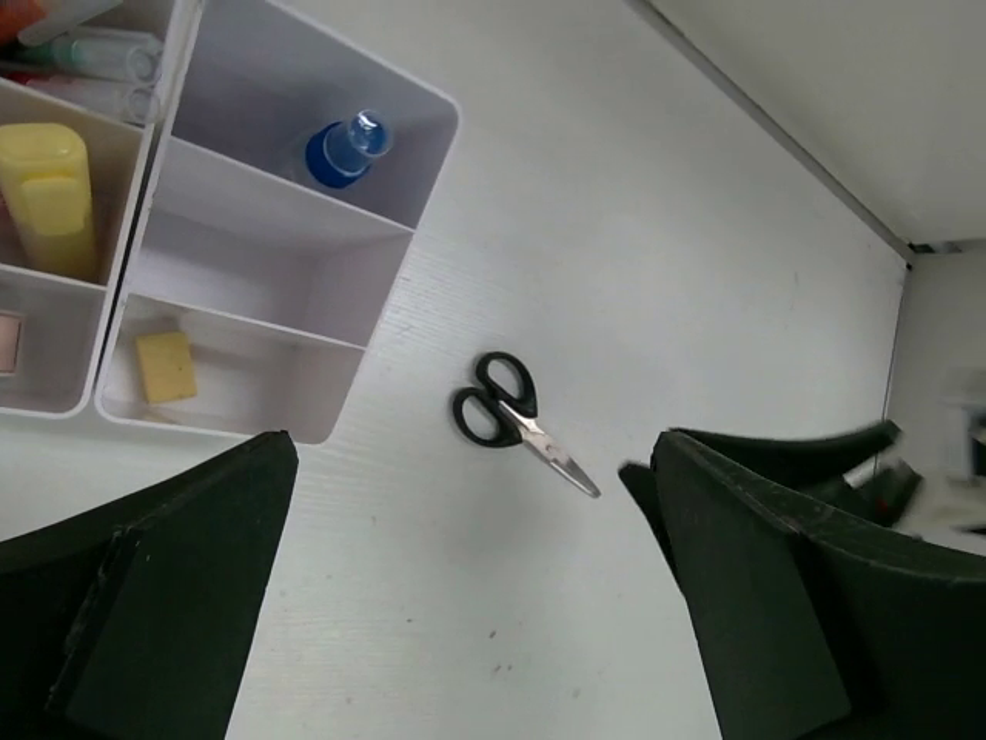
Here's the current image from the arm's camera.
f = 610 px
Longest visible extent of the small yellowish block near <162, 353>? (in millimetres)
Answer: 32
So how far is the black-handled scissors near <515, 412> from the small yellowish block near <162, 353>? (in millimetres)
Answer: 222
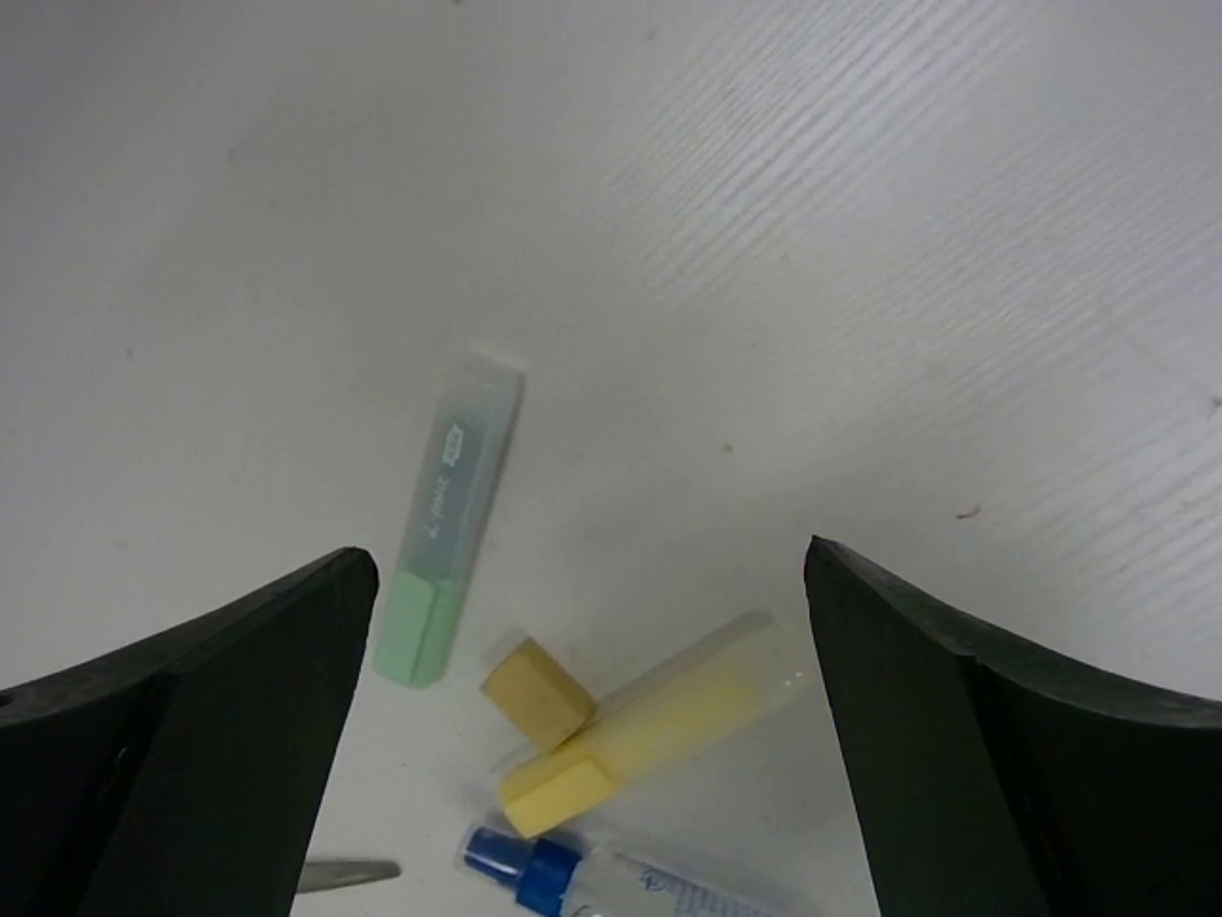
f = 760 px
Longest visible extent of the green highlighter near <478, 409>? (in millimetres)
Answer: 114
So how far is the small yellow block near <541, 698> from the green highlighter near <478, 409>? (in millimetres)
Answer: 96
